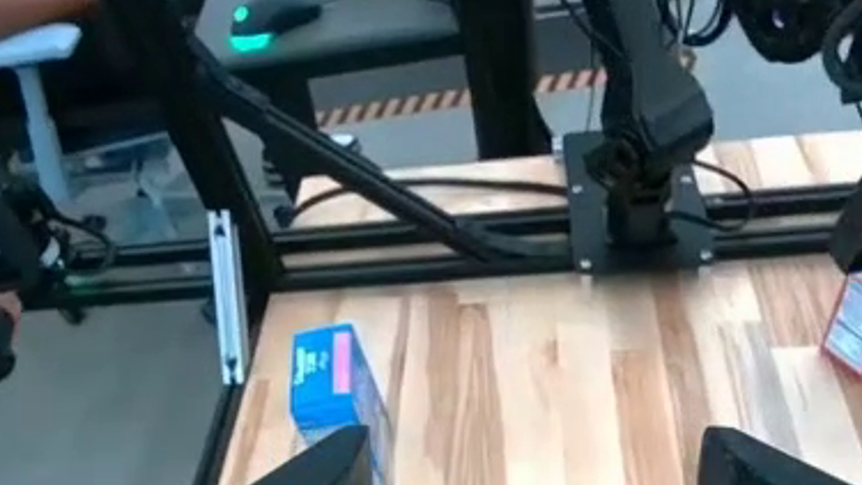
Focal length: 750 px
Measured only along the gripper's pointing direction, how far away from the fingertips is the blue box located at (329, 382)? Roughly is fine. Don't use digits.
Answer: thirty-six centimetres
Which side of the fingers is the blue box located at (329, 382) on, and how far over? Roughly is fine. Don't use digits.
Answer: left eleven centimetres
